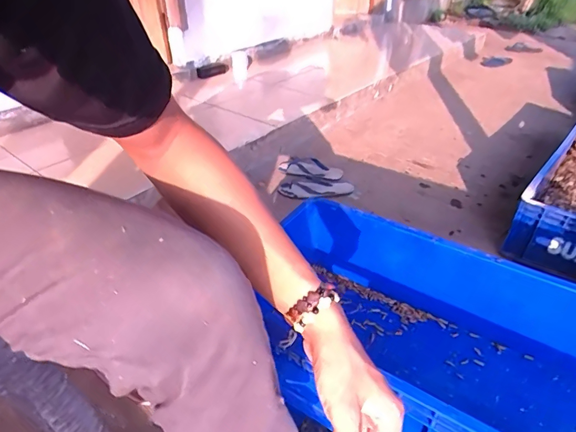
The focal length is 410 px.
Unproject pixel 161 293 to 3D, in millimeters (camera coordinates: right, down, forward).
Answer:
(-76, 47, 248)

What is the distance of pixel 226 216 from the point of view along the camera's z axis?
37.2 cm

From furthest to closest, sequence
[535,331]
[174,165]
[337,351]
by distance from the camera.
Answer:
[535,331], [174,165], [337,351]

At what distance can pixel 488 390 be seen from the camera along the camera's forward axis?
712 millimetres

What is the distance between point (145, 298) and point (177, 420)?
0.148 m

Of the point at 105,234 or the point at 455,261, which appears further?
the point at 455,261

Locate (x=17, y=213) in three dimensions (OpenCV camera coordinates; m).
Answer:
(-0.184, -0.002, 0.281)

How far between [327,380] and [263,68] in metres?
2.266

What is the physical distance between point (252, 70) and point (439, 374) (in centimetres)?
206.9

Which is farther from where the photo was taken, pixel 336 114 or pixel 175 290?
pixel 336 114

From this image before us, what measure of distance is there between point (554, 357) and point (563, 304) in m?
0.123

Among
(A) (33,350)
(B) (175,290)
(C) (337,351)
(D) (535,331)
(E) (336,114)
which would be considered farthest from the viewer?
(E) (336,114)

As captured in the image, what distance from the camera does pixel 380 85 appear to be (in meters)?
2.164

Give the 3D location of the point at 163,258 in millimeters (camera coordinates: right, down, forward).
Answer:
(-78, 27, 260)

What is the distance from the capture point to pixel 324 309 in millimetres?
357

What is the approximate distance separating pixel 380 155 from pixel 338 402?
5.270ft

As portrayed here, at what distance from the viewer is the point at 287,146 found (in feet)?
5.686

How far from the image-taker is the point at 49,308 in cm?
25.3

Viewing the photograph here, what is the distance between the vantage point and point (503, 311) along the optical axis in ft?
2.468

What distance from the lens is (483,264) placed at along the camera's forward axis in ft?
2.363

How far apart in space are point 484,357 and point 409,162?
1.083 meters

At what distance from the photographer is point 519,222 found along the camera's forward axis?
114.7 centimetres

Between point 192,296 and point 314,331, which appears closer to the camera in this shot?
point 192,296
